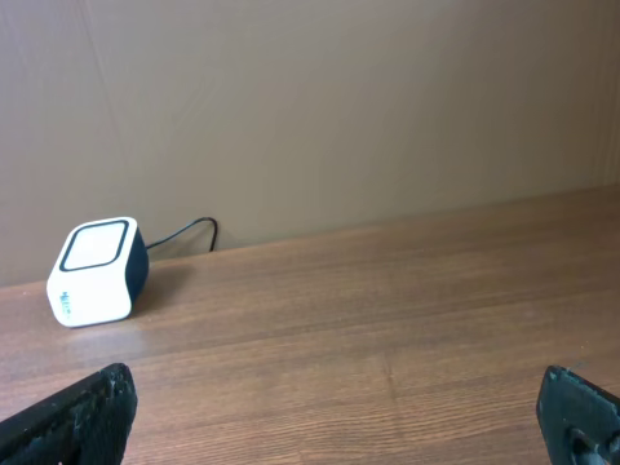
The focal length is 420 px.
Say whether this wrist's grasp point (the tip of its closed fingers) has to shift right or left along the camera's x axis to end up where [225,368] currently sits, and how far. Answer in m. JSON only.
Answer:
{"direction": "left", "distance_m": 0.084}

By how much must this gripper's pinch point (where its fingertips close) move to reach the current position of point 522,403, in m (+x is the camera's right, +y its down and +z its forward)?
(0.154, 0.094, 0.209)

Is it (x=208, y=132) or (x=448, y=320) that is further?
(x=208, y=132)

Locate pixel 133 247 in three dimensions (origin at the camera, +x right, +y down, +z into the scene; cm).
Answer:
(-21.6, 1.8, 52.9)

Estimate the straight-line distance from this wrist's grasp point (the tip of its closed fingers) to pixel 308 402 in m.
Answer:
0.27

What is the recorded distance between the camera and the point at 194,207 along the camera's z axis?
632mm

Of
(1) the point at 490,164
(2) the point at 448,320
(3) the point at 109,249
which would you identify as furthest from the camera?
(1) the point at 490,164

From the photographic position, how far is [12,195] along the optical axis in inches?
24.24

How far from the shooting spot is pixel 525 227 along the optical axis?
557 millimetres

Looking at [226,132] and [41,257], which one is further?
[41,257]

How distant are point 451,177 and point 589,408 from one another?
0.59m

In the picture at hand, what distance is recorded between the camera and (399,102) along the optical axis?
0.58m

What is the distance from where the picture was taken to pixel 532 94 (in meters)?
0.58

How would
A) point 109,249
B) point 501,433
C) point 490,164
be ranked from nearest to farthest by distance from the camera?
point 501,433 → point 109,249 → point 490,164

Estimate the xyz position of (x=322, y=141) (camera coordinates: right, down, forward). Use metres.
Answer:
(0.019, -0.130, 0.601)

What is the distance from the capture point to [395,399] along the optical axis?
0.33m

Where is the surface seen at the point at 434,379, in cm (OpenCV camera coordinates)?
(10.3, 12.1, 34.0)

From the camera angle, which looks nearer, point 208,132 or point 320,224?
point 208,132

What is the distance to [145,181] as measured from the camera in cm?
61.4

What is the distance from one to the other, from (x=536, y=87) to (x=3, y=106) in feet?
2.39

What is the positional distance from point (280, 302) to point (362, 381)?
0.527 feet

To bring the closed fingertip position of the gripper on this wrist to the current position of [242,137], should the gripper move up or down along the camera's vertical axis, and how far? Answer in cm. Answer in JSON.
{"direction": "up", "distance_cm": 16.8}

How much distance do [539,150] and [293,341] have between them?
1.567ft

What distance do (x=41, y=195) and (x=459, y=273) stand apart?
1.903 ft

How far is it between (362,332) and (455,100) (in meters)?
0.37

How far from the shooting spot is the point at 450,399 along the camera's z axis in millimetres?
318

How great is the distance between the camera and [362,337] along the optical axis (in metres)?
0.40
